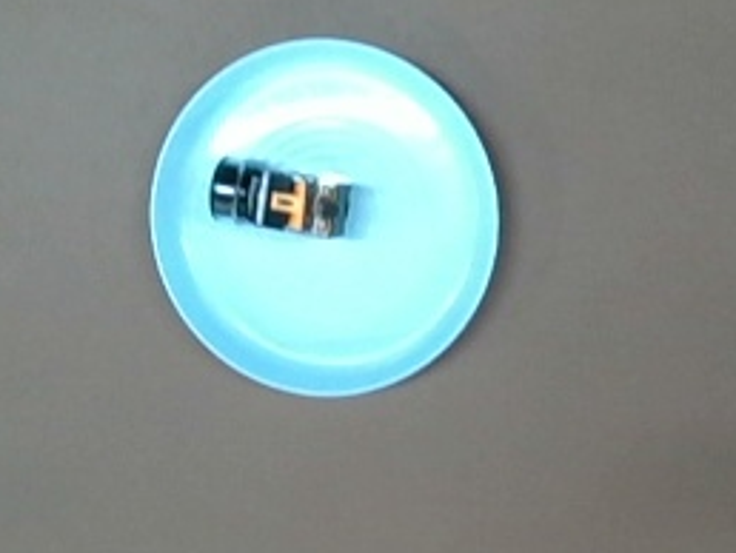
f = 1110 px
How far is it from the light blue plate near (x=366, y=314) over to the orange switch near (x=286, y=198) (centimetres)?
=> I get 7.7 centimetres.
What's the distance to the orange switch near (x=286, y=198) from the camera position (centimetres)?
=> 56.9 centimetres.
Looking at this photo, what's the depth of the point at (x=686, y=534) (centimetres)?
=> About 57.8 centimetres from the camera.
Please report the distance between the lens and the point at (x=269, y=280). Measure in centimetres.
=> I'd estimate 60.4 centimetres.
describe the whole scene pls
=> A round light blue plate sits on a plain grey-brown surface, seen from above. A small black cylindrical part with an orange section lies on its side on the plate, left of and above the middle. Nothing else is on the surface.
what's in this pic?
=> A small black and orange part, maybe a switch, lying on a round light blue plate.
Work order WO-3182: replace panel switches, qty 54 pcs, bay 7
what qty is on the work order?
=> 54 pcs
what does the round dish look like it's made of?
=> Probably plastic
